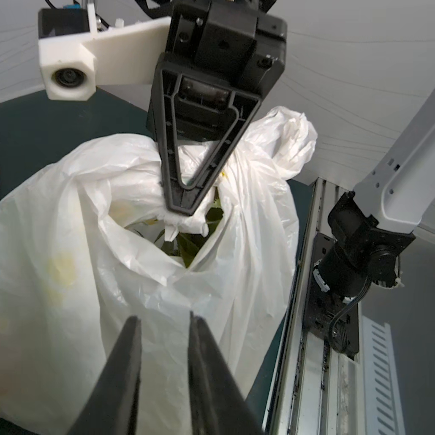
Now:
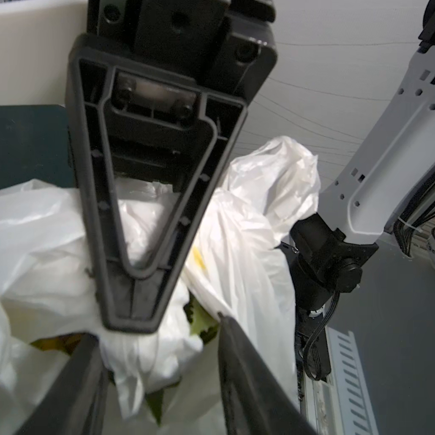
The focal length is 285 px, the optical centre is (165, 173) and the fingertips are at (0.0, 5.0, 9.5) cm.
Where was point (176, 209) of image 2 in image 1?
[209, 158]
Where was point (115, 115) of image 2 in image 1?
[180, 102]
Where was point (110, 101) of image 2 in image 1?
[177, 94]
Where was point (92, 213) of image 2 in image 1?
[164, 155]
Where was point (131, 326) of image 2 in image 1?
[180, 210]
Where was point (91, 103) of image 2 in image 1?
[167, 95]
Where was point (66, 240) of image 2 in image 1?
[152, 162]
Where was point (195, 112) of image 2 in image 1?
[227, 102]
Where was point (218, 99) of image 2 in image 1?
[242, 95]
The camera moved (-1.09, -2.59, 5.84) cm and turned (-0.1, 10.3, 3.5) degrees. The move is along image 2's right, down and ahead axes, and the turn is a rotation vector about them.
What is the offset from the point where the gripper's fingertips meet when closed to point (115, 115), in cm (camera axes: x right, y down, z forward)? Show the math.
Same point in image 1: (180, 102)
Lens distortion: small, but non-square pixels can throw off triangulation
Depth ≈ 10.9 cm
Right of the camera = (x - centre x) · depth / focal length = (115 - 165) · 10.9 / 285 = -1.9 cm
Down from the camera = (y - centre y) · depth / focal length = (115 - 173) · 10.9 / 285 = -2.2 cm
From the fingertips = (right, down, depth) - fingertips = (-1.9, -2.2, 10.9) - (0.0, 5.0, 9.5) = (-1.9, -7.2, 1.4) cm
Between the fingers? no
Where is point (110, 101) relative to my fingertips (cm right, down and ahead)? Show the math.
Same point in image 1: (177, 94)
Lens distortion: small, but non-square pixels can throw off triangulation
Depth ≈ 10.7 cm
Right of the camera ≈ -2.1 cm
Down from the camera ≈ -2.5 cm
From the fingertips = (right, down, depth) - fingertips = (-2.1, -2.5, 10.7) - (0.0, 5.0, 9.5) = (-2.1, -7.5, 1.2) cm
Between the fingers? no
